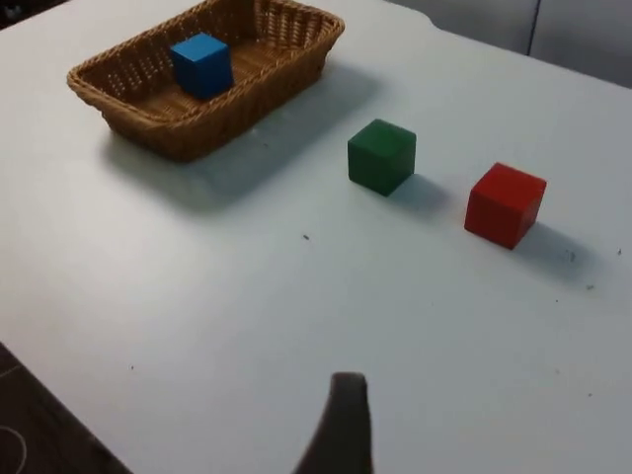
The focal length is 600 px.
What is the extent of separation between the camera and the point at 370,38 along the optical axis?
0.833 meters

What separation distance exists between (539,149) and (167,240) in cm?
39.9

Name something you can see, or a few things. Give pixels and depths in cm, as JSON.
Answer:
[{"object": "green cube", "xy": [382, 154], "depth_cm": 57.6}, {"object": "basket", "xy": [189, 148], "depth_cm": 64.1}, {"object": "blue cube", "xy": [202, 66], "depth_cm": 69.6}]

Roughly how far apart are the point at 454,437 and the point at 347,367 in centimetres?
9.5

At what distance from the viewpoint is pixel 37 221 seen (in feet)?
1.992

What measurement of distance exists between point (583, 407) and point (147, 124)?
0.458 metres

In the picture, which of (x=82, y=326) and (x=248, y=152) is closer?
(x=82, y=326)

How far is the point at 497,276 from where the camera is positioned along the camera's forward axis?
1.733 feet

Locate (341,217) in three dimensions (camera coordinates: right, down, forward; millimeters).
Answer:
(26, -36, 589)

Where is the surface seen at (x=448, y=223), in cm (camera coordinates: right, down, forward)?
(12.8, -2.9, 57.7)

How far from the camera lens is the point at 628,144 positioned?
0.645 metres

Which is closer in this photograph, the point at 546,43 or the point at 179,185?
the point at 179,185

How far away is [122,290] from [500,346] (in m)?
0.326

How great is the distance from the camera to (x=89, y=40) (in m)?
0.865

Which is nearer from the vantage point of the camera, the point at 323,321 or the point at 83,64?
the point at 323,321

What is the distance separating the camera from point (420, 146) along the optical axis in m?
0.662

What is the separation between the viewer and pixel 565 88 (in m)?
0.723

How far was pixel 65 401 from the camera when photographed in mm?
465
